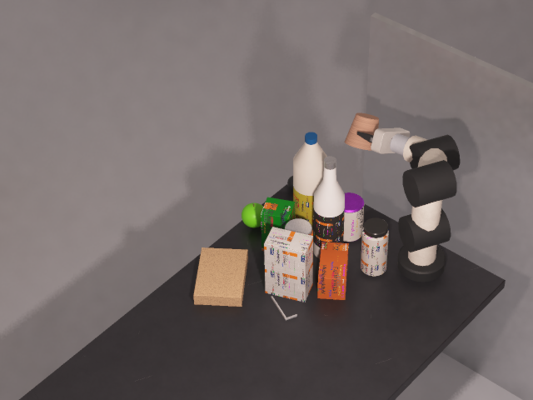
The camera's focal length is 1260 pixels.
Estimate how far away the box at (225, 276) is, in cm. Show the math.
True size ≈ 11.8 cm
Endpoints: (197, 274), (245, 279)
Size in pixels = √((245 − 197)² + (279 − 274)²) = 48 px
Depth = focal length × true size / size in pixels = 1260 × 11.8 / 48 = 309.8 cm
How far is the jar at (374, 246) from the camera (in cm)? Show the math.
True size ≈ 6.5 cm
Endpoints: (361, 246), (388, 247)
Size in pixels = √((388 − 361)² + (247 − 246)²) = 27 px
Depth = focal length × true size / size in pixels = 1260 × 6.5 / 27 = 303.3 cm
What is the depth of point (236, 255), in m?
3.14
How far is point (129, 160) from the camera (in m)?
4.66
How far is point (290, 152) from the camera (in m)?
4.67
